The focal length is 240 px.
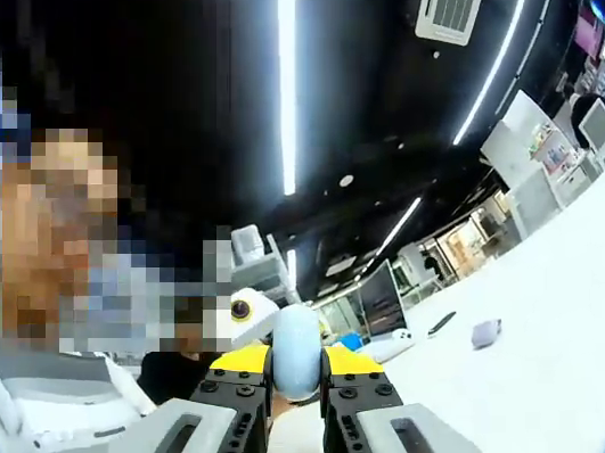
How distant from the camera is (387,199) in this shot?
14.240ft

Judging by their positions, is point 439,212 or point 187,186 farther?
point 439,212

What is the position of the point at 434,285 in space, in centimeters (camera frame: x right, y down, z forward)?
(299.3, 130.5, 475.3)

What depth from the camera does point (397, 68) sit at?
2.003 meters

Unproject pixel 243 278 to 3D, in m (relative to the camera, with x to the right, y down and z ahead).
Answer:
(-0.641, 0.560, 2.513)

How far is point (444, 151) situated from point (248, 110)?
11.711ft

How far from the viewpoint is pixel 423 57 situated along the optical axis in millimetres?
1904

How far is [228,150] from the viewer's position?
229.1 cm

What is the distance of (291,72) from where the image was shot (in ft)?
5.276

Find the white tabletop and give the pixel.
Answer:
[583,322]

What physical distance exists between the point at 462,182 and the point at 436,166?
1.527m

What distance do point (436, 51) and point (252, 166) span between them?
8.368 ft

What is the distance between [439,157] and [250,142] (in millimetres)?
3420

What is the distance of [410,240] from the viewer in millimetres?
5582

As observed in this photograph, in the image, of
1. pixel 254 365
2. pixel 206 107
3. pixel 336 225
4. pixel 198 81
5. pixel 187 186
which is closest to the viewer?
pixel 254 365

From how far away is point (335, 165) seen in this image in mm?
3103

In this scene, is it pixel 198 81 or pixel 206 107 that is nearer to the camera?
pixel 198 81

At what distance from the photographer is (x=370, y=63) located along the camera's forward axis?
189.1 cm
